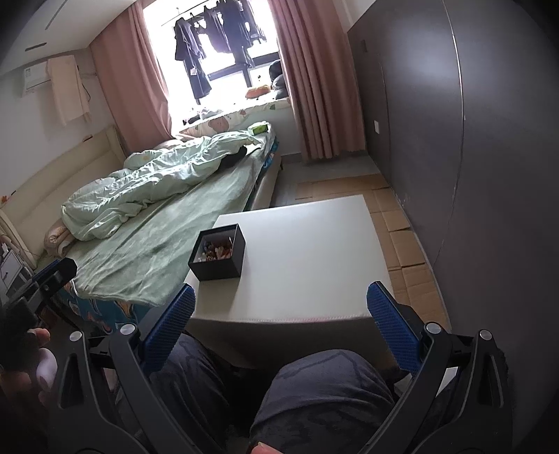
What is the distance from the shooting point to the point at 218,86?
2.472m

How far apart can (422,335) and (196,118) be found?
9.236 ft

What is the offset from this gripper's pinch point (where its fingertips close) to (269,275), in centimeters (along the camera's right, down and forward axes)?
(-2.2, 6.7, 29.6)

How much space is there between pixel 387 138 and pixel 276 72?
4.431 feet

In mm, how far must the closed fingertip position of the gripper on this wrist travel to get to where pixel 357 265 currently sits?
296

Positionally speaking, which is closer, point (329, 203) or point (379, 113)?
point (329, 203)

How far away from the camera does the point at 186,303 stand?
0.099 meters

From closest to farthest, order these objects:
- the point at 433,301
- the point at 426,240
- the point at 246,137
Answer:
the point at 433,301 → the point at 426,240 → the point at 246,137

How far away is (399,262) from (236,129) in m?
1.812

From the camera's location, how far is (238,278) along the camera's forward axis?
440 mm

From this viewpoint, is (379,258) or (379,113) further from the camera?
(379,113)

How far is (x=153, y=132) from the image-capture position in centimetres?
189.0

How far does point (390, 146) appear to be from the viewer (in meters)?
1.182

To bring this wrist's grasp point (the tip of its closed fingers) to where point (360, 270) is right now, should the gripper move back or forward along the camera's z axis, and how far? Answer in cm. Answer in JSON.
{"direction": "forward", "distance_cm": 24.3}

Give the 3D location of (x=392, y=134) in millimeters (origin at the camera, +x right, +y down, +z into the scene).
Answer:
(671, -534, 1073)

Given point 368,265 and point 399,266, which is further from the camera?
point 399,266

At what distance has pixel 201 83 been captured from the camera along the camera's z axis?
6.485 feet

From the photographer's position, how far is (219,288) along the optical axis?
42.5 centimetres

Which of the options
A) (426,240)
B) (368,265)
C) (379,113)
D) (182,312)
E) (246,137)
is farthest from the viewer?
(379,113)

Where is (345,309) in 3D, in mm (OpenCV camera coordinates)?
(106, 138, 318)

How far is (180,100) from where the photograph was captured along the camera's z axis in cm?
223.7

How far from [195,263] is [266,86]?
249.1cm

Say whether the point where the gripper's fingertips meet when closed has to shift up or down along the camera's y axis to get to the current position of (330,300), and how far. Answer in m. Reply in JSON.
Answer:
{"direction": "down", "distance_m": 0.093}

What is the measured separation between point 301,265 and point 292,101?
1.618 m

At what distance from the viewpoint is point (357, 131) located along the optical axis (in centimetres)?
170.8

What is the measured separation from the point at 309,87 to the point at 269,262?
5.299 feet

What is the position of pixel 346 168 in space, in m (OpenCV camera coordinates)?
(0.566, -0.476, 1.746)
